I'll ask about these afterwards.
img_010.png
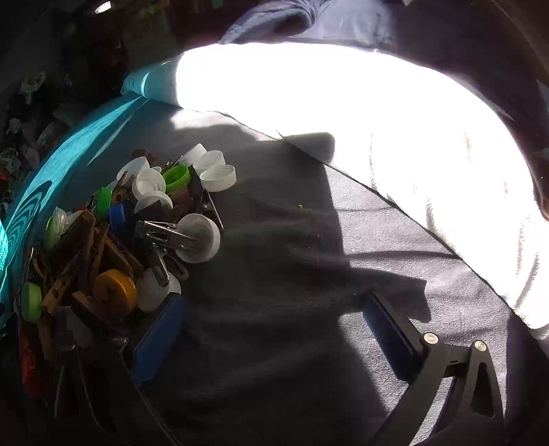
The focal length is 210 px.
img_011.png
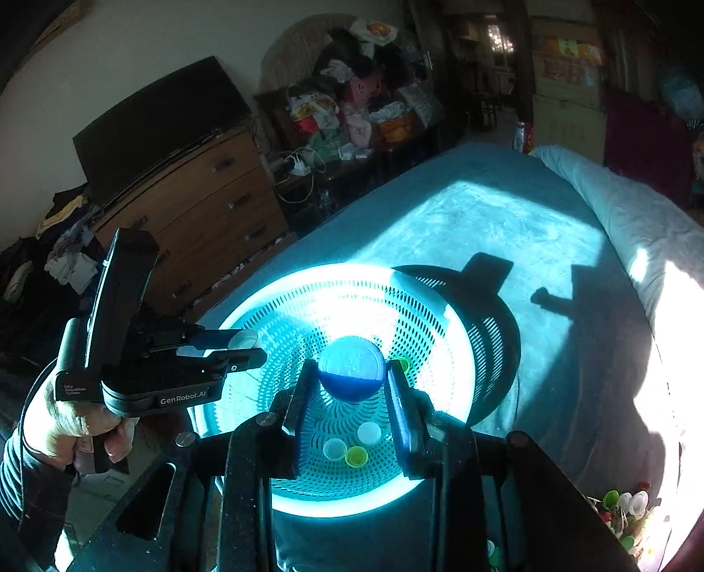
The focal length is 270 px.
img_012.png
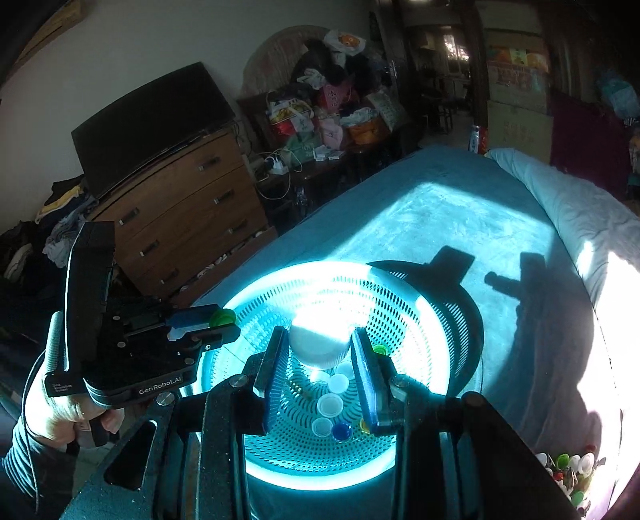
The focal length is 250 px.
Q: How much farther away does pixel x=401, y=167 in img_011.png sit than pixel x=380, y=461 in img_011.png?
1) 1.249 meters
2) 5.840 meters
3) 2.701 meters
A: 1)
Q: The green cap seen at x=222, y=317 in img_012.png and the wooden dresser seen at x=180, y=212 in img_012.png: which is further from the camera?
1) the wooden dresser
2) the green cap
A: 1)
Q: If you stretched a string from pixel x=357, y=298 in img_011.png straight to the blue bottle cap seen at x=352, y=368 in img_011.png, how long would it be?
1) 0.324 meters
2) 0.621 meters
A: 1)
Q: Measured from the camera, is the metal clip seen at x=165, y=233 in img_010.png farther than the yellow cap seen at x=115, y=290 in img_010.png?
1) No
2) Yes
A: 2)
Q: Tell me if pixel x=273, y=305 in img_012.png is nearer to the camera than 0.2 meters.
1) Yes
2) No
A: 2)
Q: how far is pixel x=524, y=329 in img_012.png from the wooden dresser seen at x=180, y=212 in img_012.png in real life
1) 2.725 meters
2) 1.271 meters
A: 2)
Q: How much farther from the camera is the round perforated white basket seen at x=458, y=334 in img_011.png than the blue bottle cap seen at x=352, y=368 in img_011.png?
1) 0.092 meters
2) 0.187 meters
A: 2)
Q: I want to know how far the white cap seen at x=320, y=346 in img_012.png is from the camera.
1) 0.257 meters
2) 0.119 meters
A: 2)
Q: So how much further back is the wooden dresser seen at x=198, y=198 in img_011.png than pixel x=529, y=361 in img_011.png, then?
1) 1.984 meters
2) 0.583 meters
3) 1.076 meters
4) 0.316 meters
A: 2)
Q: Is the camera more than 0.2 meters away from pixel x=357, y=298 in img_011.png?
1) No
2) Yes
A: 2)
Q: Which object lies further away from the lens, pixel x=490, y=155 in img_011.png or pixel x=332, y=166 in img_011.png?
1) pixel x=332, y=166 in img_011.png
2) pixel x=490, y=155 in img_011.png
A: 1)
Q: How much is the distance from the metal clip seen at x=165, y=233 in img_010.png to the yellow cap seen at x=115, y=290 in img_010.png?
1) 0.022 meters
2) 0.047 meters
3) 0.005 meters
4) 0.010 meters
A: 2)
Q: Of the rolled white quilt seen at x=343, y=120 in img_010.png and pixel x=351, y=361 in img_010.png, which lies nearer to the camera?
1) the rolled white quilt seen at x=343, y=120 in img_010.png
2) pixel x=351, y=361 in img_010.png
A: 2)
